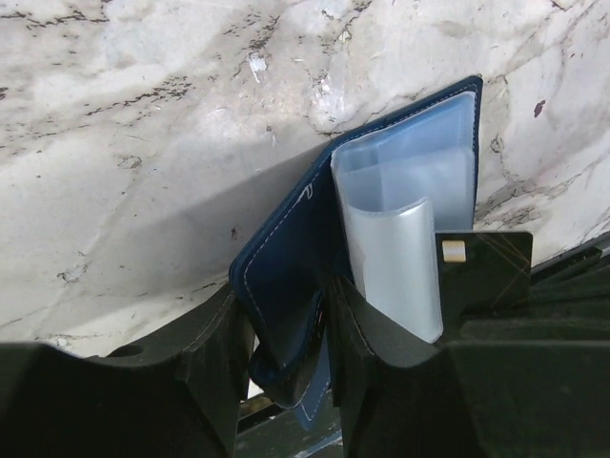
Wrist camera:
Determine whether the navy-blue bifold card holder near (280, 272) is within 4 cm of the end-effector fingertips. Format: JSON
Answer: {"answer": true}
